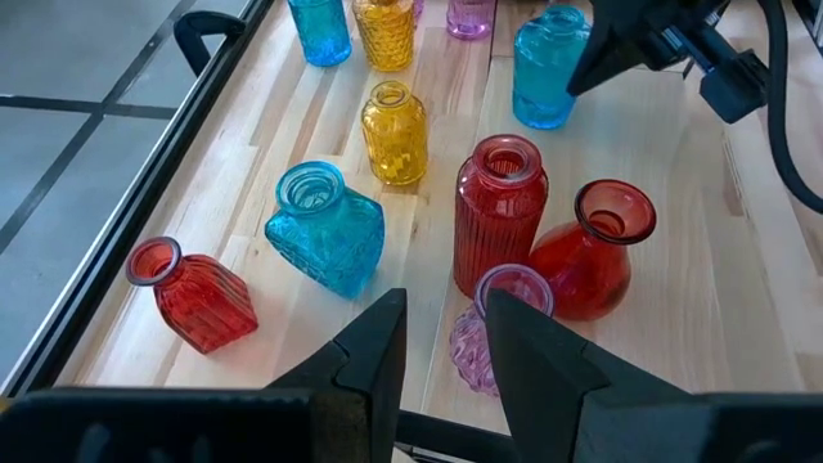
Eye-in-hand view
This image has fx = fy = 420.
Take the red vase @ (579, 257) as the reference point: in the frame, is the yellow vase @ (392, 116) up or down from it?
up
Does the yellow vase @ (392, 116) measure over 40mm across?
yep
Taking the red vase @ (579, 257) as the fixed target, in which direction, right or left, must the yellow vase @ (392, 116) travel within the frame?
right
